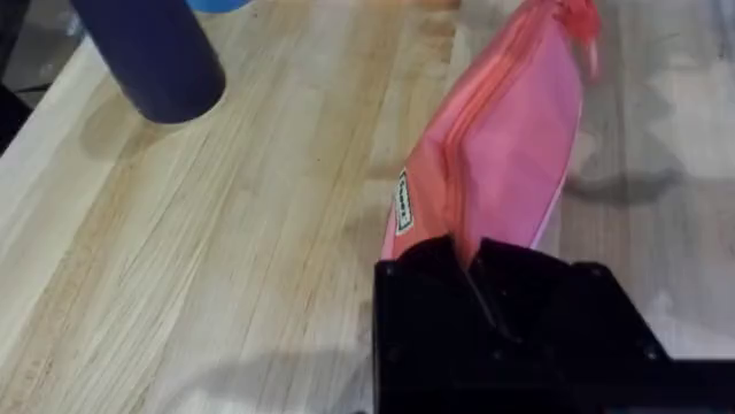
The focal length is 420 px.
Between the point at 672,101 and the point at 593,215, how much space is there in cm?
12.8

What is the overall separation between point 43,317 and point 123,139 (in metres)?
0.135

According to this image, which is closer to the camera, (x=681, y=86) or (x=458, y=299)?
(x=458, y=299)

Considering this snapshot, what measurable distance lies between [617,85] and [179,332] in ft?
1.204

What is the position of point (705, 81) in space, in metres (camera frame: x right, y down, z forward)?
(0.272, -0.104, 0.333)

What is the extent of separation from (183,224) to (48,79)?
4.752 feet

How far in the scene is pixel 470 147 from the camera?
0.194m

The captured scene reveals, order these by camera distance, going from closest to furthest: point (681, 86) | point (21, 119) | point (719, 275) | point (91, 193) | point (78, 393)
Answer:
point (78, 393), point (719, 275), point (91, 193), point (681, 86), point (21, 119)

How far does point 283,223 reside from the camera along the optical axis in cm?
28.5

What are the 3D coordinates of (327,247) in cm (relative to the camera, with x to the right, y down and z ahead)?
(-2.4, 2.4, 27.7)

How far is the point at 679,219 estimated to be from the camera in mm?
282

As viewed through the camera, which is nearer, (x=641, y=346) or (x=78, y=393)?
(x=641, y=346)

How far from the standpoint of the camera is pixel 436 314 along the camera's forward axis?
0.399 feet

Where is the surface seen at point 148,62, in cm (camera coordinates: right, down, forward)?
(-14.4, -9.9, 27.9)

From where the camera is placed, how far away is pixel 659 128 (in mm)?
314

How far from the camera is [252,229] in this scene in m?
0.284

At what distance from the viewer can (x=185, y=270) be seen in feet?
0.891

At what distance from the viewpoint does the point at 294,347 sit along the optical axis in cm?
25.0

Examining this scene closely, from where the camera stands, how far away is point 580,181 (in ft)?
0.970

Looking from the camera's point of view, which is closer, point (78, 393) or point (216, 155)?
point (78, 393)

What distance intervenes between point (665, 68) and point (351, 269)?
0.304 metres

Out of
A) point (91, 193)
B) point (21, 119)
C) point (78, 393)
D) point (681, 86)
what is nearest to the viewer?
point (78, 393)
